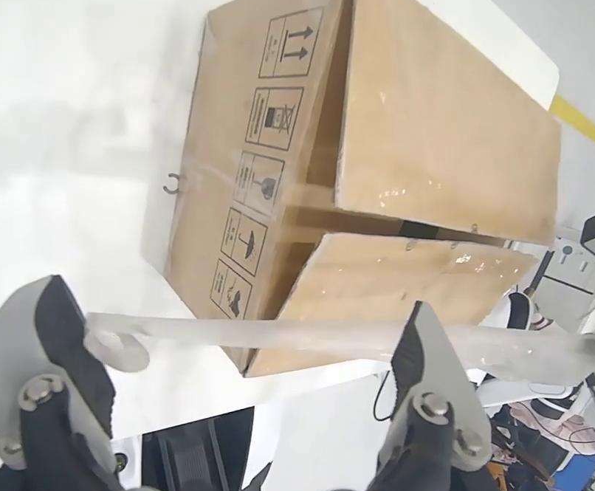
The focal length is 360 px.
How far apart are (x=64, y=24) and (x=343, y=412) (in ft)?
6.929

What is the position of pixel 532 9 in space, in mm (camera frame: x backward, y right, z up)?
(-1641, 982, 987)

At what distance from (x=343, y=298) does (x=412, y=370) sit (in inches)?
5.09

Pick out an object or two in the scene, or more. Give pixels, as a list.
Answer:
- clear tape strip (291, 334)

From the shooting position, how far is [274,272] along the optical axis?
21.0cm

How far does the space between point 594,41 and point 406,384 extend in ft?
9.294

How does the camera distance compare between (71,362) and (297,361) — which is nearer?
(71,362)

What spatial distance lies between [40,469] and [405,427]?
0.262 ft

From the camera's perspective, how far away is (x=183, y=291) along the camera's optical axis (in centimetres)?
30.0

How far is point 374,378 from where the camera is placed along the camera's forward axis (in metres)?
2.032

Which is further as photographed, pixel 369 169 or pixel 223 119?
pixel 223 119

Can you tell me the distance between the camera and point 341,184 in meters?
0.174

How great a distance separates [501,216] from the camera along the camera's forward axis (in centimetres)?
29.5

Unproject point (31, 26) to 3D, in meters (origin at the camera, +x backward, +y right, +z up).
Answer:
(-0.224, -0.179, 0.150)

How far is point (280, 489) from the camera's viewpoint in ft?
6.059

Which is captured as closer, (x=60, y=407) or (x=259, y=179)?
(x=60, y=407)

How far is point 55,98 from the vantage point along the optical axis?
245mm

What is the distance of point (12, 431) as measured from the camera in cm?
6.7
